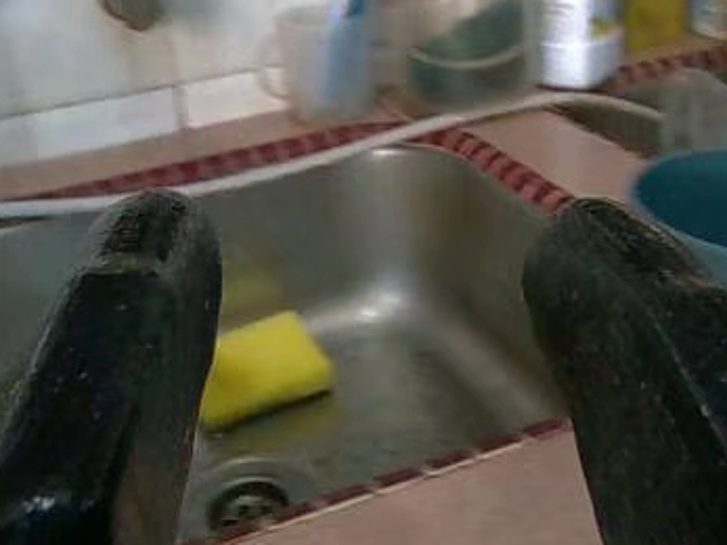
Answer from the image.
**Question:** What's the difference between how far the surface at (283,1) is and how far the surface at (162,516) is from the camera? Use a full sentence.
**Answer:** Seen from the camera, the surface at (283,1) lies further off than the surface at (162,516) by about 55.6 cm.

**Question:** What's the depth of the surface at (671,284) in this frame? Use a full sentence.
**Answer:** The z-distance from the camera to the surface at (671,284) is 8.0 cm.

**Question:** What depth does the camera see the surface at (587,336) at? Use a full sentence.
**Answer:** The surface at (587,336) is at a depth of 9.0 cm.

